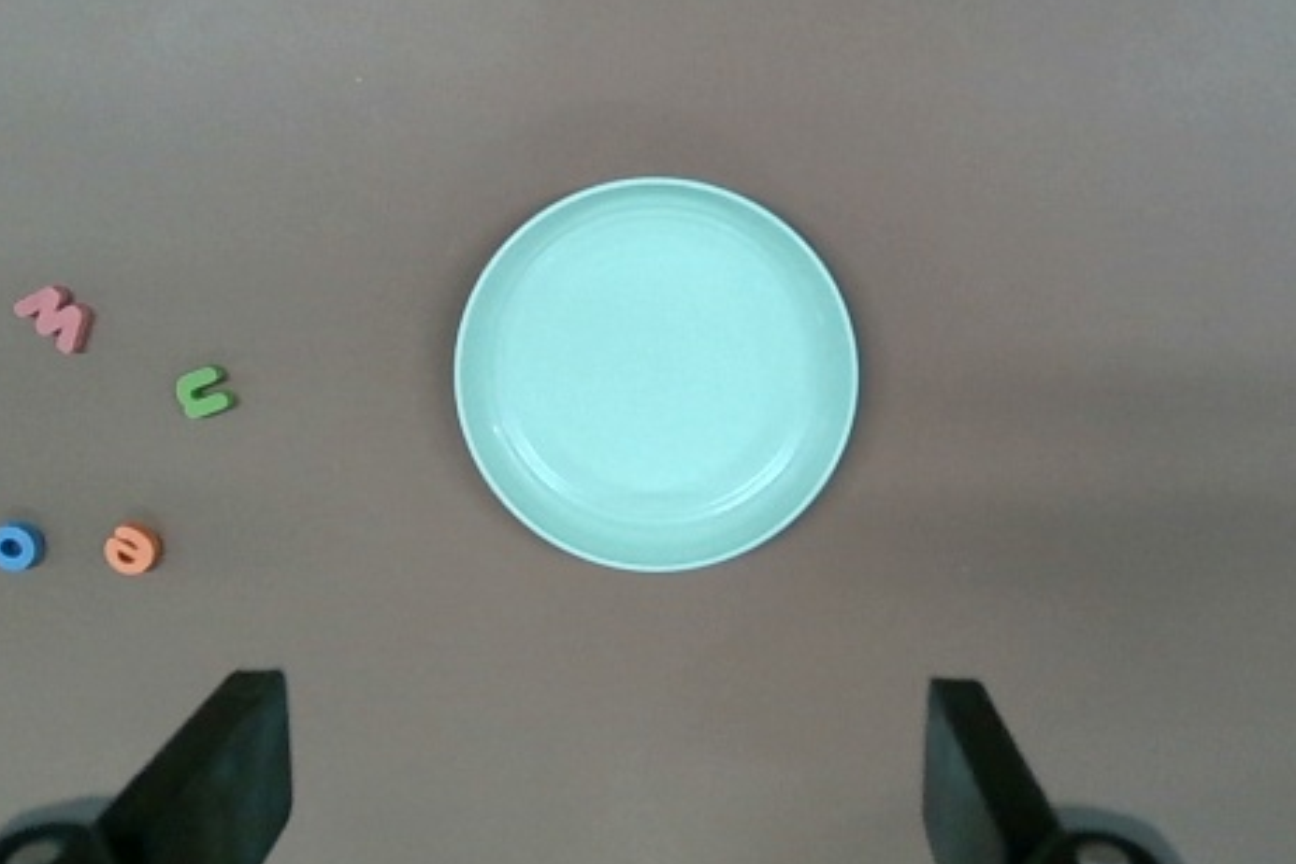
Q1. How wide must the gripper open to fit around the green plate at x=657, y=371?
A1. roughly 7.9 in

